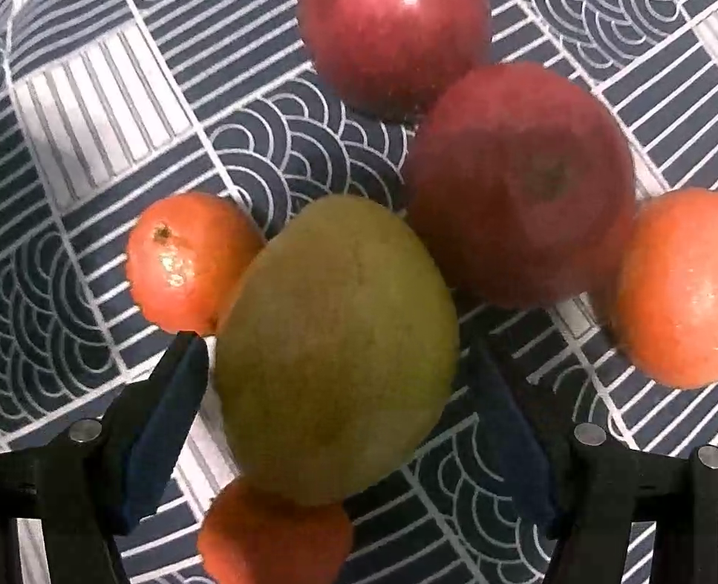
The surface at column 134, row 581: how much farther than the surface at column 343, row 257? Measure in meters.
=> 0.039
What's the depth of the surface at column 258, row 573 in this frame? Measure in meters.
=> 0.106
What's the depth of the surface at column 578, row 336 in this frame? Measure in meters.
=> 0.152
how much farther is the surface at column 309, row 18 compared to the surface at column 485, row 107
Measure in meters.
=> 0.023
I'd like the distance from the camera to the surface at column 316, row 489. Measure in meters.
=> 0.102
